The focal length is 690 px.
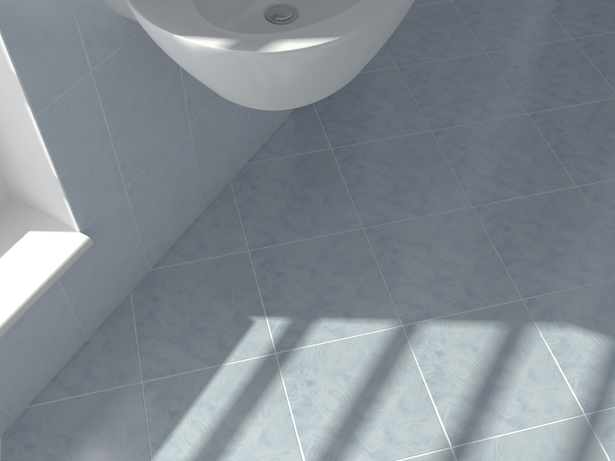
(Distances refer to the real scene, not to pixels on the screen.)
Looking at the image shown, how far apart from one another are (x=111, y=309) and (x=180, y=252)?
0.83ft

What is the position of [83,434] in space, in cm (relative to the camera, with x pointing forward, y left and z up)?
(156, 52, -47)

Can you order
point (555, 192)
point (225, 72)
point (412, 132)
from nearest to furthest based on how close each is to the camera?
1. point (225, 72)
2. point (555, 192)
3. point (412, 132)

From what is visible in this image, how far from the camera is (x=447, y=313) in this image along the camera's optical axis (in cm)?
178

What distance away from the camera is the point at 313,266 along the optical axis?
187cm

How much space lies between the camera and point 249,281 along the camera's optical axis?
1835 millimetres

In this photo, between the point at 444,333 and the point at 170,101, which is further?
the point at 444,333

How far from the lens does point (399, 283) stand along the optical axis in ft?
6.02

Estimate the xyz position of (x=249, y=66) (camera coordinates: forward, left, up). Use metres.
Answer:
(1.12, 0.10, 0.27)

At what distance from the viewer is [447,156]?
7.03 ft

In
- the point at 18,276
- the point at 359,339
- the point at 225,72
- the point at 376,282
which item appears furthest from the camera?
the point at 376,282

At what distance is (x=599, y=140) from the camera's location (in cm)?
220

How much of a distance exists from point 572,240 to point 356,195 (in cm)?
62

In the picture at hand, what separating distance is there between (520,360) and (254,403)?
2.18 feet

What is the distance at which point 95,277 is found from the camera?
1630 millimetres

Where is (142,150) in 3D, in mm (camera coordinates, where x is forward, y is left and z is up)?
(1593, 384, 187)

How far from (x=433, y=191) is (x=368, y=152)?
245mm

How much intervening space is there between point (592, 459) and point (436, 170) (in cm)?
93

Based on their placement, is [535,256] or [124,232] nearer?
[124,232]

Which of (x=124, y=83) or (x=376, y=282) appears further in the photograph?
(x=376, y=282)

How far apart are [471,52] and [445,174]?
2.03ft

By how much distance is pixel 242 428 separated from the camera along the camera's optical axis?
1572 millimetres

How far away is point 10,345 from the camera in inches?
57.0
